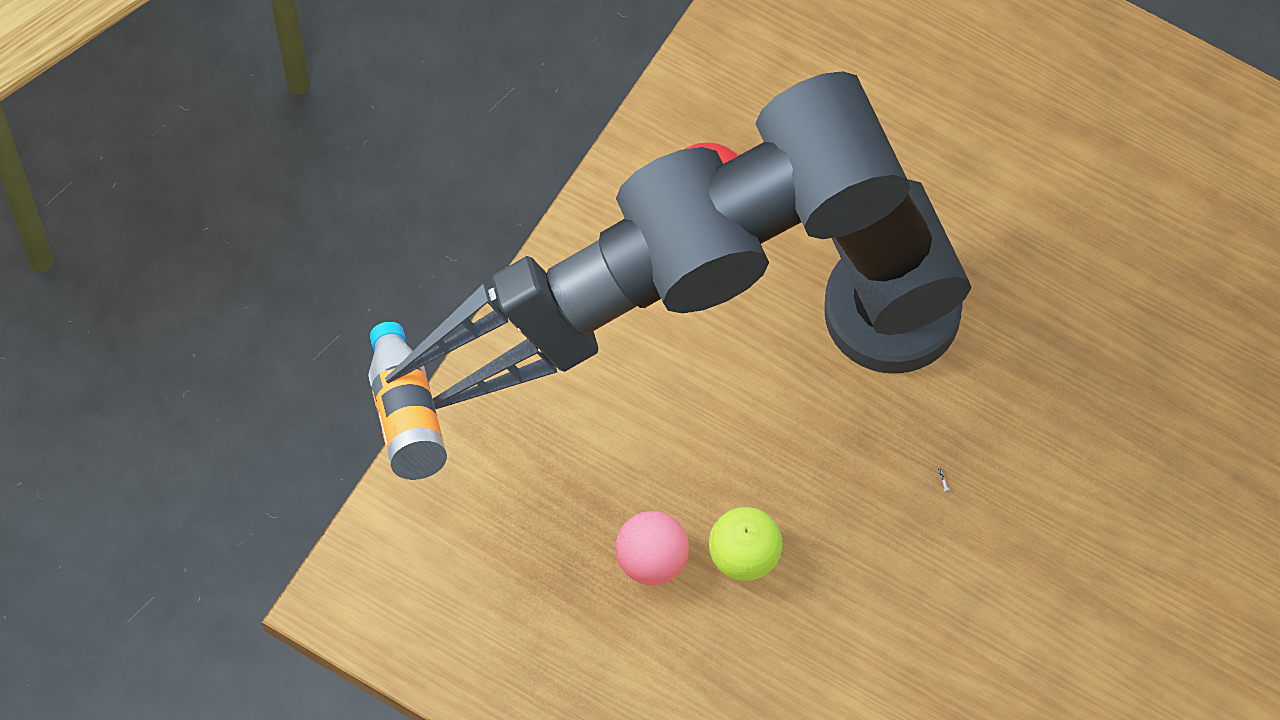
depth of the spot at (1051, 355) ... 3.76 m.
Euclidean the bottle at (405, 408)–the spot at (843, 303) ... 0.49 m.
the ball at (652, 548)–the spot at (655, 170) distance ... 0.39 m.
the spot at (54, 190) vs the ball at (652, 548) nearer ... The ball at (652, 548).
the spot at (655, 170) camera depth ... 3.41 m.
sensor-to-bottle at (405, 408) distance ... 3.46 m.
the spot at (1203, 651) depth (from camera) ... 3.64 m.
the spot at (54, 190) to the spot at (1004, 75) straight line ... 1.44 m.
